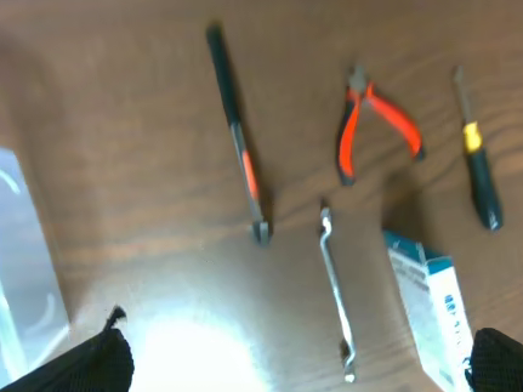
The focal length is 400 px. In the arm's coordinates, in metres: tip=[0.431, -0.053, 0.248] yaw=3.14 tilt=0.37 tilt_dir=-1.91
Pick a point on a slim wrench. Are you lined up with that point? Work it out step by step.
Slim wrench: at (347, 344)
Going straight down, the gripper lands at: (261, 234)
Error right in the picture ≈ 0.081 m
Error up in the picture ≈ -0.106 m
Picture right, in the arm's axes = (cos(yaw), sin(yaw)) = (cos(3.14), sin(3.14)) = (-1.000, 0.002)
Picture up, in the arm's axes = (-sin(yaw), cos(yaw)) = (-0.002, -1.000)
Move = error right × picture right + error up × picture up = 0.081 × (-1.000, 0.002) + (-0.106) × (-0.002, -1.000) = (-0.081, 0.106) m
Goal = tip + move = (0.431, -0.053) + (-0.081, 0.106) = (0.350, 0.053) m
Distance to move = √((-0.081)² + 0.106²) = 0.133 m
Lined up (within 0.02 m)? 0.133 ≥ 0.02, so no
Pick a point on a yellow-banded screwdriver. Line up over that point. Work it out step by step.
Yellow-banded screwdriver: at (483, 187)
Going straight down, the gripper lands at: (261, 234)
Error right in the picture ≈ 0.198 m
Error up in the picture ≈ 0.042 m
Picture right, in the arm's axes = (cos(yaw), sin(yaw)) = (cos(3.14), sin(3.14)) = (-1.000, 0.002)
Picture up, in the arm's axes = (-sin(yaw), cos(yaw)) = (-0.002, -1.000)
Move = error right × picture right + error up × picture up = 0.198 × (-1.000, 0.002) + 0.042 × (-0.002, -1.000) = (-0.198, -0.042) m
Goal = tip + move = (0.431, -0.053) + (-0.198, -0.042) = (0.233, -0.095) m
Distance to move = √((-0.198)² + (-0.042)²) = 0.202 m
Lined up to begin with (within 0.02 m)? 0.202 ≥ 0.02, so no
